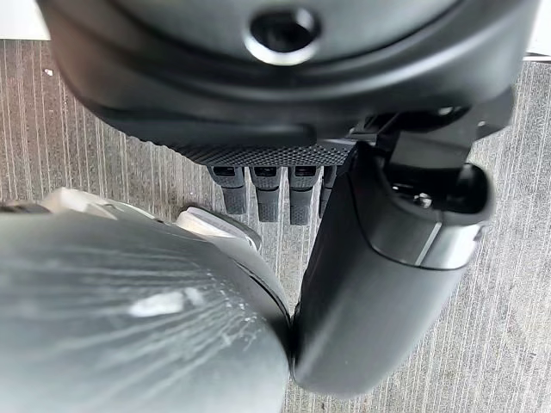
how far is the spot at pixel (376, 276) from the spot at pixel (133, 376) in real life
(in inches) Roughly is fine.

It comes to 2 in.

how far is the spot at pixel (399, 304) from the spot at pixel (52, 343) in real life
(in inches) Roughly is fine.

It comes to 3 in.

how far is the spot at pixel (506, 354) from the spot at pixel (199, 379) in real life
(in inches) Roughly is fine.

It comes to 38 in.

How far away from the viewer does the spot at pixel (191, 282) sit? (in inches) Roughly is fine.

Approximately 3 in.

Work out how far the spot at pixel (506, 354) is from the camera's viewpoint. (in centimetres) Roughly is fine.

71 cm from the camera.

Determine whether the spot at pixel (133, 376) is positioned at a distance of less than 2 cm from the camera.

no

